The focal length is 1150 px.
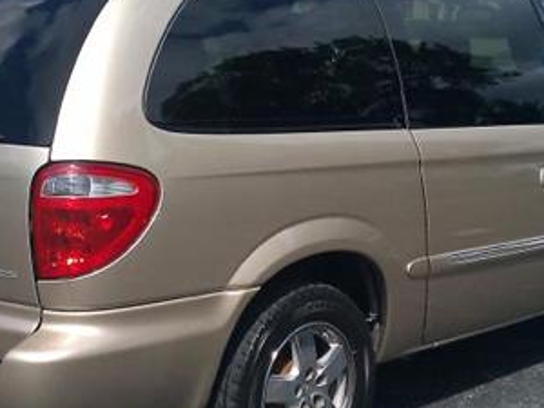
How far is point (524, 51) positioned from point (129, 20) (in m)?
1.93

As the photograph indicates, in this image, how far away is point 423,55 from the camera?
4.28 metres

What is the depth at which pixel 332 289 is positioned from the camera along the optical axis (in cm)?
392

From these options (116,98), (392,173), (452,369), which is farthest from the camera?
(452,369)

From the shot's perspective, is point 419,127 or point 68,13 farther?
point 419,127

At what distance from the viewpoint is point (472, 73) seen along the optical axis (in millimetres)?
4452

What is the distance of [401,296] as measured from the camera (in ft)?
13.6

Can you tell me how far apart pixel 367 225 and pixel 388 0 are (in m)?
0.88

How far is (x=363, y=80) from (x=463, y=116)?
52 cm

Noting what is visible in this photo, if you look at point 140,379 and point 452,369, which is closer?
point 140,379

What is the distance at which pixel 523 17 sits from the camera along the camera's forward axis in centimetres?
480

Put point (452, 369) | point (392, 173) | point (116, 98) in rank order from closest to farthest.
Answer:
point (116, 98) < point (392, 173) < point (452, 369)

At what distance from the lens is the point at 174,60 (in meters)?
3.54

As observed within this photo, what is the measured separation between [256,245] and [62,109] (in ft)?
2.46

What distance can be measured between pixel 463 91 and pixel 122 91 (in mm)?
1552

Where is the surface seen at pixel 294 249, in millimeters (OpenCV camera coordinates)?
(73, 146, 3715)

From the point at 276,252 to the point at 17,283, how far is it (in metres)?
0.82

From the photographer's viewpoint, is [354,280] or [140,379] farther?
[354,280]

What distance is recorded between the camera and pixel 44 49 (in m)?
3.49

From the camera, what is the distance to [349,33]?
406 cm

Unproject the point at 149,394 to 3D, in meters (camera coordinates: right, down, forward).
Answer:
(-0.37, 0.57, 3.45)

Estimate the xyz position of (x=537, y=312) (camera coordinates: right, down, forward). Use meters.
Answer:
(1.13, 0.46, 4.86)

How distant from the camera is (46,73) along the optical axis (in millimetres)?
3421
